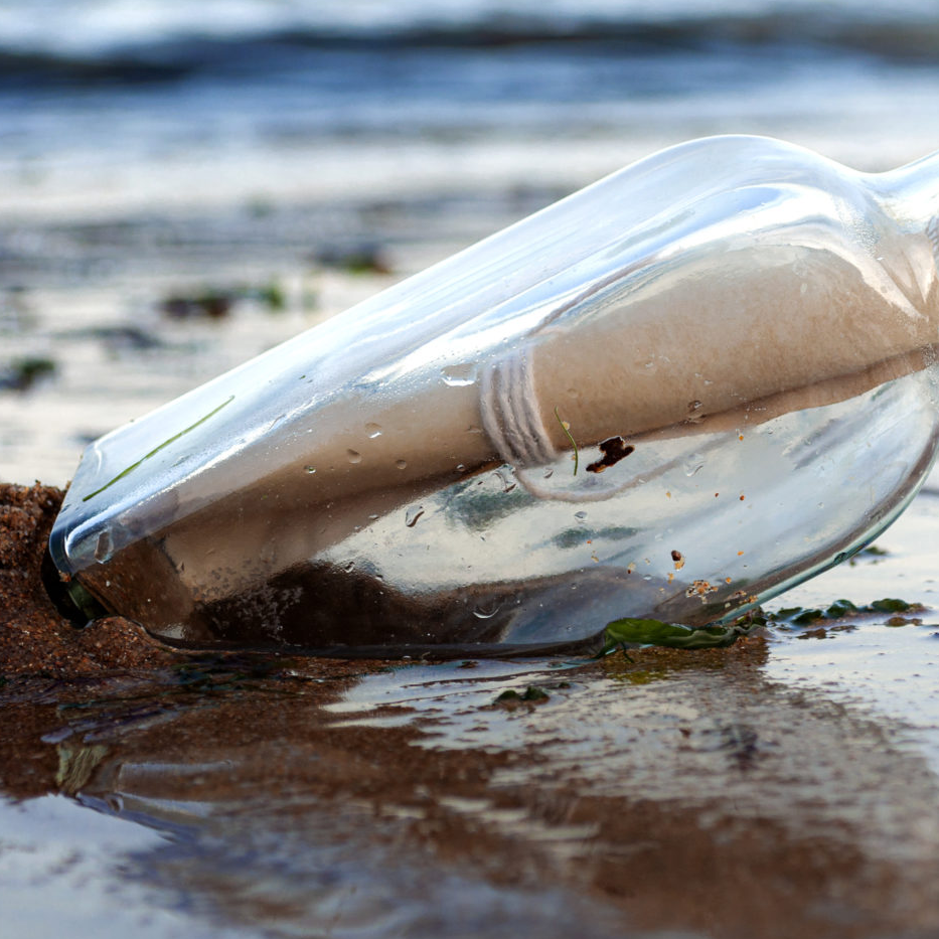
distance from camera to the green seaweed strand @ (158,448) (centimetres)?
38.9 cm
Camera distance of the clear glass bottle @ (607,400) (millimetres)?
368 mm
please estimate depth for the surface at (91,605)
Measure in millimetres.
388 mm
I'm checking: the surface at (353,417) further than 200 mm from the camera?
yes
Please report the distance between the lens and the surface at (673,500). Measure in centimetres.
37.8 cm
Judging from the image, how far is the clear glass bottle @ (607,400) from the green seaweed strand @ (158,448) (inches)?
3.1 in
